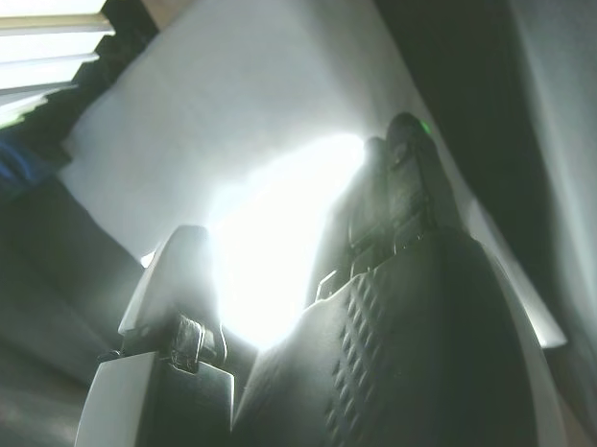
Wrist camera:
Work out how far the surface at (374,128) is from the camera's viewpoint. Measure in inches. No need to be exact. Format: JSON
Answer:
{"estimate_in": 14}
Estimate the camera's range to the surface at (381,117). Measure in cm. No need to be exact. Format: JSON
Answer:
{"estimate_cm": 38}
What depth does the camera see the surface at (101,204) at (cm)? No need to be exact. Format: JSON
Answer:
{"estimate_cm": 56}
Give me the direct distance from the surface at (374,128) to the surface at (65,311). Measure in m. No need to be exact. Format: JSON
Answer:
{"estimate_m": 0.74}
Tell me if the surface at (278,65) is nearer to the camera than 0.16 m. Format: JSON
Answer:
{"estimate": false}
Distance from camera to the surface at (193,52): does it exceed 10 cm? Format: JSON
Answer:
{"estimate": true}
